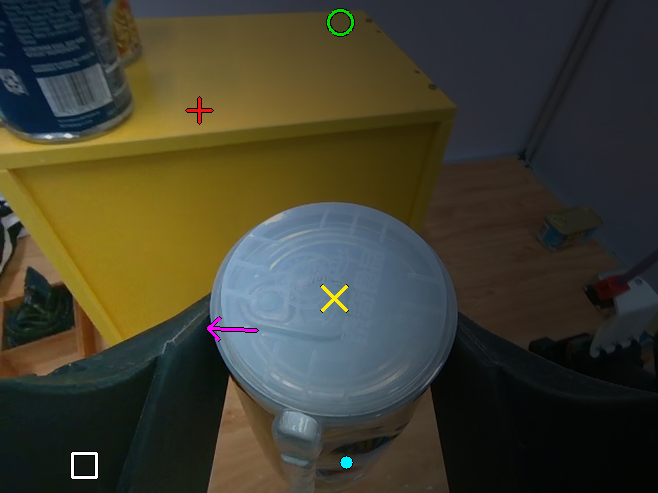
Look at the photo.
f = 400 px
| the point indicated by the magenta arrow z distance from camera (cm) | 10.8 |
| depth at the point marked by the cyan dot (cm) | 12.4 |
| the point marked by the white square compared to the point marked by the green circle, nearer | point marked by the white square |
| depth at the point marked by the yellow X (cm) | 10.4 |
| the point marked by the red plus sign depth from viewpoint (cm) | 30.4 |
